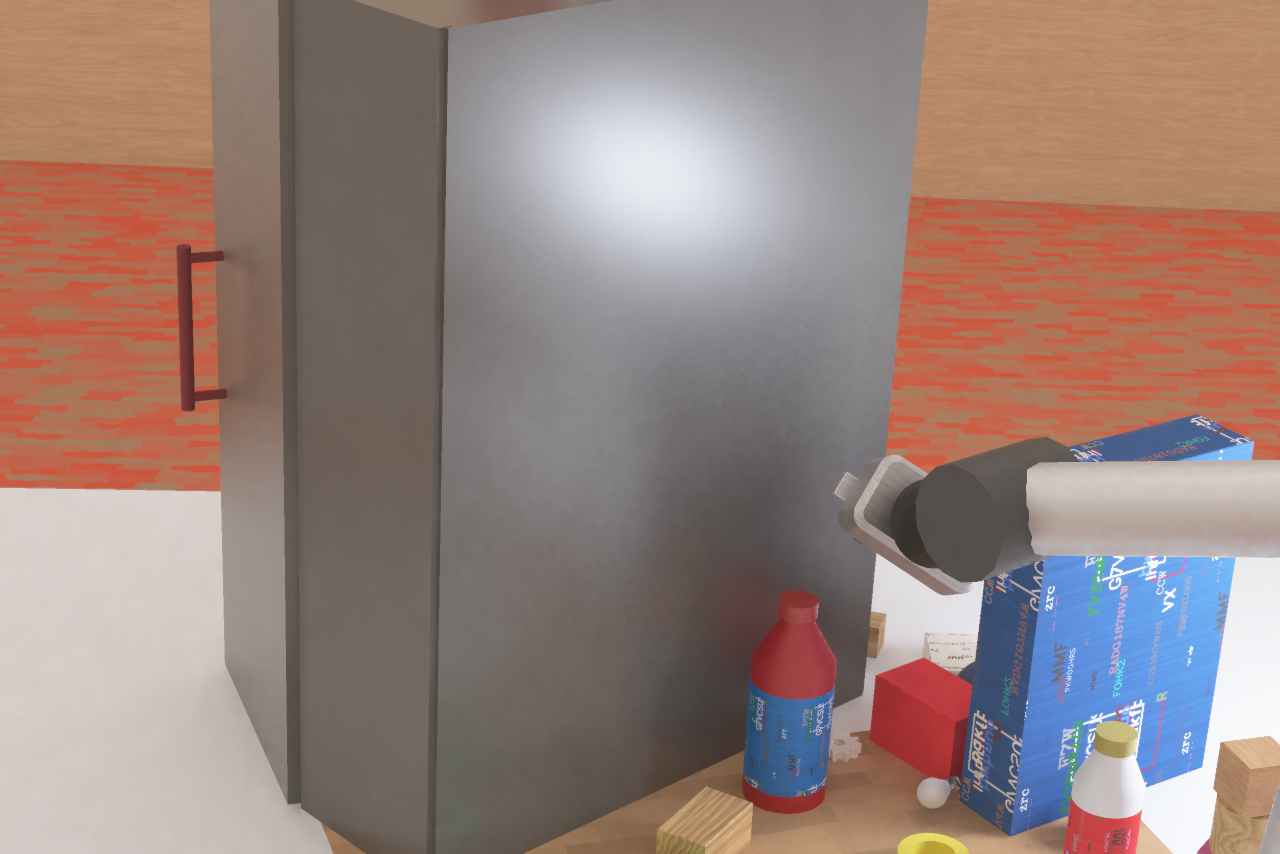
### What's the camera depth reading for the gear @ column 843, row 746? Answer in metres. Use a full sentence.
The estimated depth of the gear @ column 843, row 746 from the camera is 1.97 meters.

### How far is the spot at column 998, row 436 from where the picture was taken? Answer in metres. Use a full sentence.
From where the picture was taken, the spot at column 998, row 436 is about 4.21 meters away.

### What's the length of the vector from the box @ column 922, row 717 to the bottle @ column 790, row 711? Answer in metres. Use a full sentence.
A string stretched from the box @ column 922, row 717 to the bottle @ column 790, row 711 would measure 0.14 meters.

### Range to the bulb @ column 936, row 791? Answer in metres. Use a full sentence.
From the lens, the bulb @ column 936, row 791 is about 1.89 meters away.

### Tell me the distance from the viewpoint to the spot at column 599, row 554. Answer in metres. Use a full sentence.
The spot at column 599, row 554 has a depth from the camera of 1.77 meters.

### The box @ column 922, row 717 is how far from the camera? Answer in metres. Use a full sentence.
The depth at the box @ column 922, row 717 is 1.94 meters.

